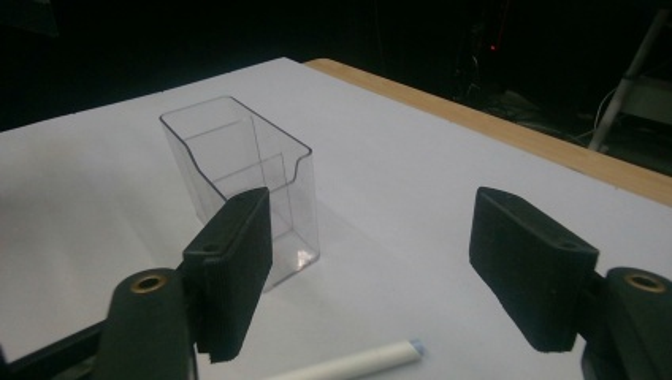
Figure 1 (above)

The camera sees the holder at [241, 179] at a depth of 24.7 centimeters.
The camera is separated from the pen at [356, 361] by 20.4 centimeters.
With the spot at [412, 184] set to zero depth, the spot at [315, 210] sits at -11.2 centimeters.
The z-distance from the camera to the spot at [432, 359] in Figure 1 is 21.7 centimeters.
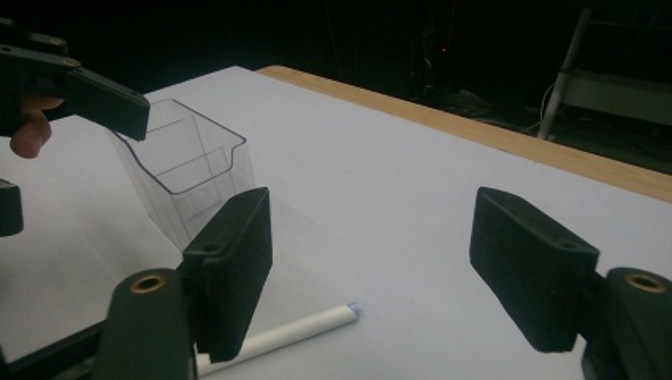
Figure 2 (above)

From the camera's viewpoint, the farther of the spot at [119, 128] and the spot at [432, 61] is the spot at [432, 61].
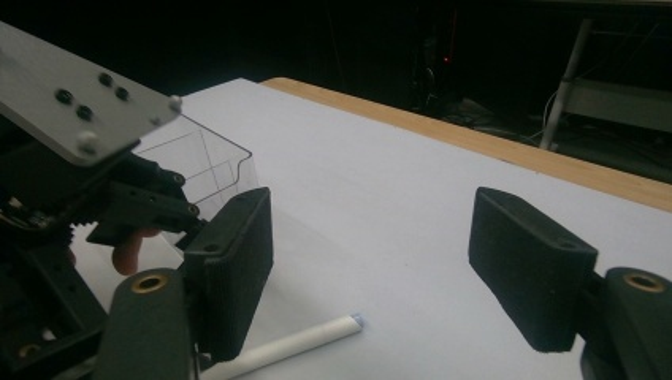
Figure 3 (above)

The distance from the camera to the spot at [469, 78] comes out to 208.6 centimeters.
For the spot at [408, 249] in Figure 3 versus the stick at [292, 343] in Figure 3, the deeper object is the spot at [408, 249] in Figure 3.
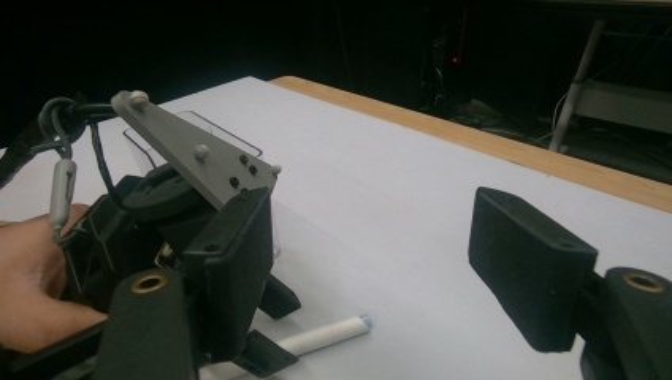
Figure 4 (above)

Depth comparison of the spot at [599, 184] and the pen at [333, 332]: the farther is the spot at [599, 184].
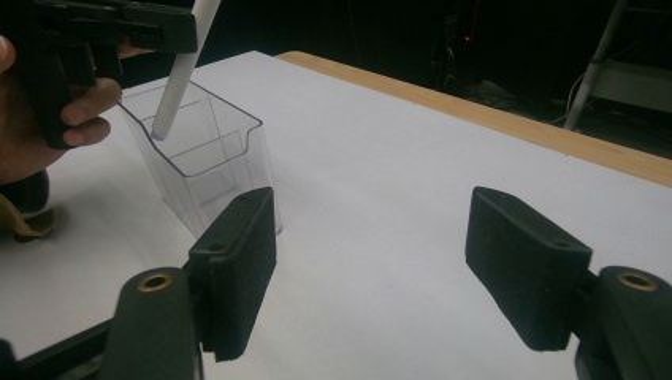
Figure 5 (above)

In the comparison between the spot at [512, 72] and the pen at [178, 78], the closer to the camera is the pen at [178, 78].
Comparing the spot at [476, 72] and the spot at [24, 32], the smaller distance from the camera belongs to the spot at [24, 32].
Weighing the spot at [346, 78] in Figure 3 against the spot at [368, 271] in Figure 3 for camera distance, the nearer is the spot at [368, 271] in Figure 3.
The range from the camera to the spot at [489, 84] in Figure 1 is 211.0 centimeters.
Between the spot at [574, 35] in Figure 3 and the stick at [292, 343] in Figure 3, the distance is 200.0 centimeters.
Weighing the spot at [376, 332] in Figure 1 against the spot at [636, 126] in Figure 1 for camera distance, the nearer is the spot at [376, 332] in Figure 1.
